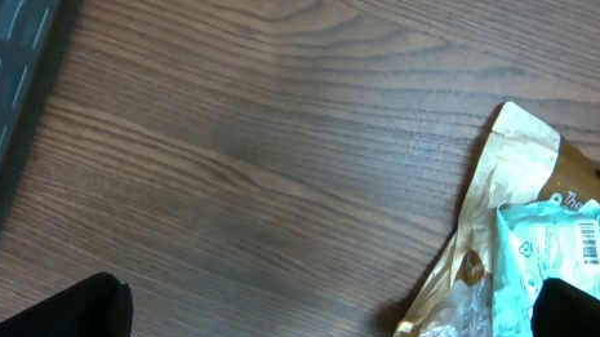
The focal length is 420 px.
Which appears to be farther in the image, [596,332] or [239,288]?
[239,288]

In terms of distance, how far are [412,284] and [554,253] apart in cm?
9.3

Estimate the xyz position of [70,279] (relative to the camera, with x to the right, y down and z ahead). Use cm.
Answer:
(-16.0, 7.7, 30.4)

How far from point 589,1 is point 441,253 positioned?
0.201m

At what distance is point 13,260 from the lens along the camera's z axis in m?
0.306

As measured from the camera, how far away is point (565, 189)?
251mm

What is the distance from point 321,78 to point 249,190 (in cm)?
9.2

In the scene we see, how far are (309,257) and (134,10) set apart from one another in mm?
209

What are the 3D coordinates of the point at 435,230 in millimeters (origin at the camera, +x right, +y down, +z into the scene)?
(93, 42, 284)

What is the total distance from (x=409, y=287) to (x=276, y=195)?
0.111 meters

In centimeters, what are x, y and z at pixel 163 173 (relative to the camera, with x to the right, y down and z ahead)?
(-9.4, 0.3, 29.6)

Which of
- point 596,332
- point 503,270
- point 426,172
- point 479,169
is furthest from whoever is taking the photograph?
point 426,172

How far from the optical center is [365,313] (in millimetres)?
289

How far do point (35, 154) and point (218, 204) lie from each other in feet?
0.440

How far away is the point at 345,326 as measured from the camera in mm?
291

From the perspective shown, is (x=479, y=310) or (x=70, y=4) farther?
(x=70, y=4)

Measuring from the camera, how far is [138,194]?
0.298m

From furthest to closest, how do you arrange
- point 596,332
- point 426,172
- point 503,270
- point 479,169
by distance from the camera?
point 426,172 → point 479,169 → point 503,270 → point 596,332

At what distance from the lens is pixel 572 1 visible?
27.1cm

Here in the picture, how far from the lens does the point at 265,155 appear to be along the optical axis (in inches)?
11.43

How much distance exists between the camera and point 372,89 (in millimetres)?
283

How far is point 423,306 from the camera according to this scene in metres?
0.262

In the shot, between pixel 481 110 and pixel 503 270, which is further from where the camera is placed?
pixel 481 110
